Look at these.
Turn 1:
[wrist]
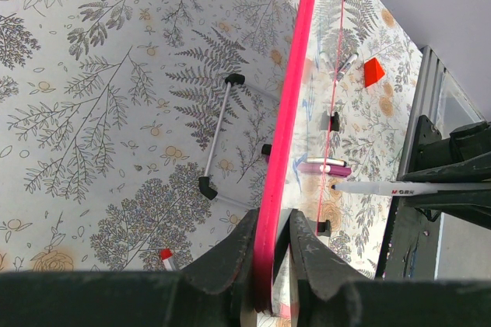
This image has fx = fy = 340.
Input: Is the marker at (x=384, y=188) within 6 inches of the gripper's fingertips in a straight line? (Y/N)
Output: Y
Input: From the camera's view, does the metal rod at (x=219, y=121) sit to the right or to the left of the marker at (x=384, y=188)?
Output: left
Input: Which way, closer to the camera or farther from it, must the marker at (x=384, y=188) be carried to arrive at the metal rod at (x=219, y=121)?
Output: farther
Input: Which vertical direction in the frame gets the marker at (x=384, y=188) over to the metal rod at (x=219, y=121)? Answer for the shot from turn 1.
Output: up
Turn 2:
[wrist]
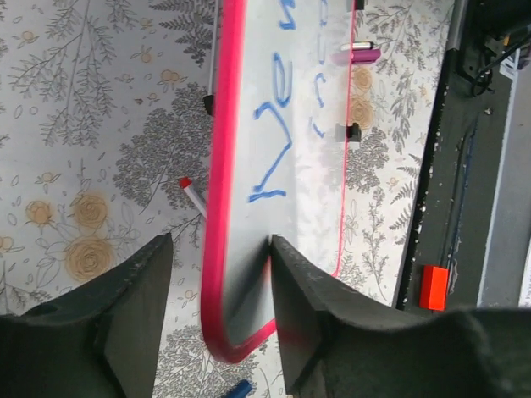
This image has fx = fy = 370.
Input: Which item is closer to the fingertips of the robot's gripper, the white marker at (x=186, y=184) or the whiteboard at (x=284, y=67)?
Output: the whiteboard
